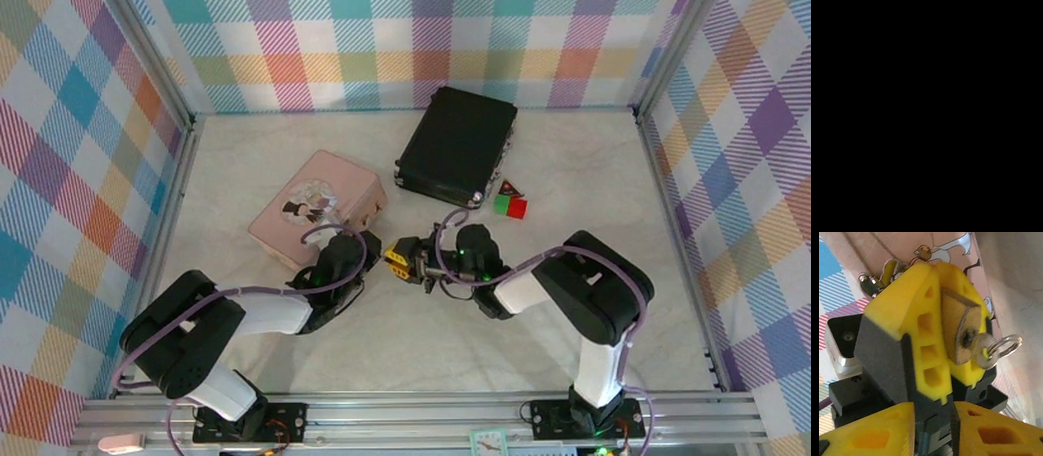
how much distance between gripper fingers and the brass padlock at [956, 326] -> 3.8 cm
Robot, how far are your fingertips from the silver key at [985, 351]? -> 3.8 cm
